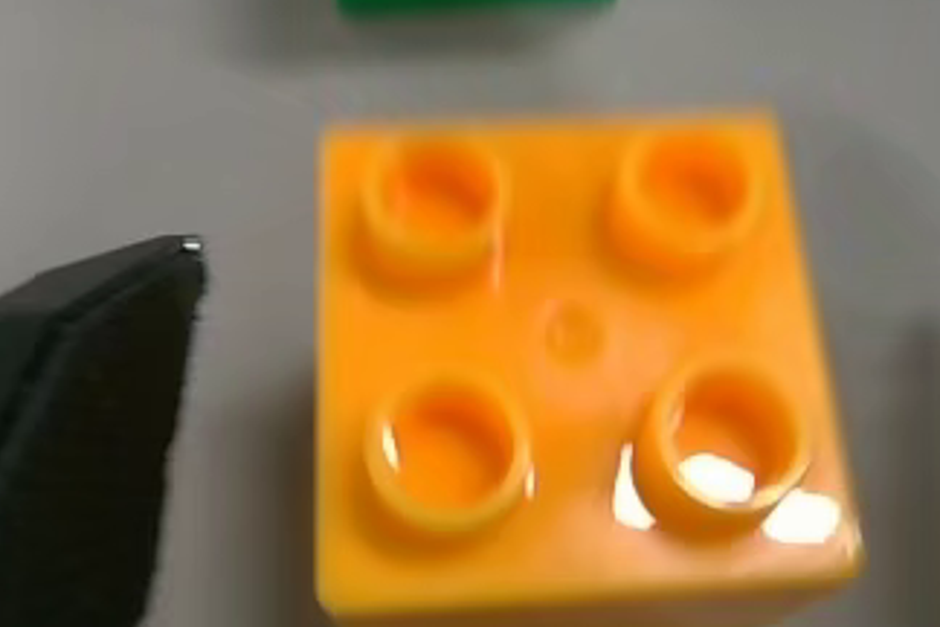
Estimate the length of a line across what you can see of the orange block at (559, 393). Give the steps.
Actual size ≈ 3.6 cm
Endpoints: (319, 402), (830, 384)
Size in the image = √((830 - 319)² + (402 - 384)²) = 511 px
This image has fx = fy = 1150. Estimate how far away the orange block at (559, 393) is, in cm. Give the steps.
Distance from the camera = focal length × actual size / size in the image = 1150 × 3.6 / 511 = 8.1 cm
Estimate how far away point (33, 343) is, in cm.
7.3
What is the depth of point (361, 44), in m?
0.127
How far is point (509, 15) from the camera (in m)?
0.129
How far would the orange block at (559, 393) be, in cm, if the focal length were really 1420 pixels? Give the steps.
Distance from the camera = focal length × actual size / size in the image = 1420 × 3.6 / 511 = 10.0 cm
